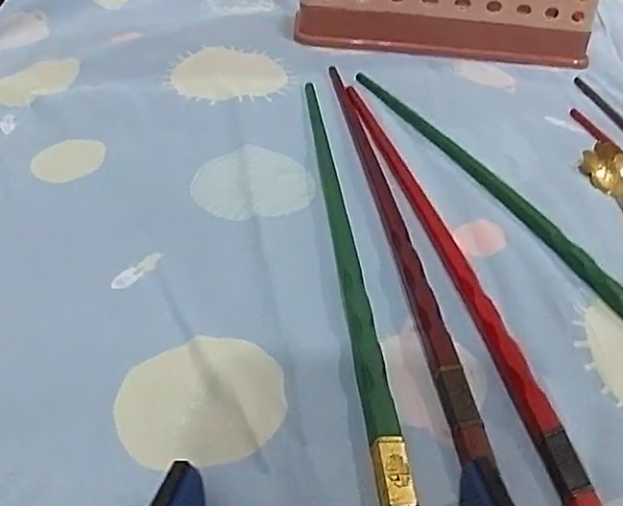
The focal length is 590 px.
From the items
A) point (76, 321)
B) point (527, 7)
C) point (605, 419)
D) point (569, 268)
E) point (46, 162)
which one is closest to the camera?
point (605, 419)

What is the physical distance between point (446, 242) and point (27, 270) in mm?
143

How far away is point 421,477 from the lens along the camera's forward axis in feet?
0.440

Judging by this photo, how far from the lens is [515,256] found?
198 millimetres

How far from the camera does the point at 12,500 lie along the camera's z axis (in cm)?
12.2

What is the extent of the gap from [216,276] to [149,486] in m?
0.075

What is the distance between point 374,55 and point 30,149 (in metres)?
0.191

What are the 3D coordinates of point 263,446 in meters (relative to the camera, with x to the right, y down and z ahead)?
(-0.012, 0.047, 0.139)

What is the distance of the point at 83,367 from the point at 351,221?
105 millimetres

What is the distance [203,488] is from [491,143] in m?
0.198

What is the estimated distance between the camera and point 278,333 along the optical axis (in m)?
0.169

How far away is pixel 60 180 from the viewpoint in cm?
22.3

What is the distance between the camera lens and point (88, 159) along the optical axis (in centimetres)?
23.5

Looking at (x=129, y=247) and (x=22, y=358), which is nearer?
(x=22, y=358)

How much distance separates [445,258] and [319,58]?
0.172m

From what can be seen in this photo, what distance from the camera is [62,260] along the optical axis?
7.44 inches

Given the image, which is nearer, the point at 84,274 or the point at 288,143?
the point at 84,274

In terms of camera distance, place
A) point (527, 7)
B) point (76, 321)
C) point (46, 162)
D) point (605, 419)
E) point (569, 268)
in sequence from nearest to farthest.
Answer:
point (605, 419)
point (76, 321)
point (569, 268)
point (46, 162)
point (527, 7)

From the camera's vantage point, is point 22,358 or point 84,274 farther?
point 84,274

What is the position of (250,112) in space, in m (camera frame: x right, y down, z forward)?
(-0.028, -0.065, 0.268)

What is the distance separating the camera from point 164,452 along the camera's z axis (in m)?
0.137

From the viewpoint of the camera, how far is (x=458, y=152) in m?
0.242

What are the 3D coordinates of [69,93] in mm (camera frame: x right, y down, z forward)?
(-124, -84, 280)
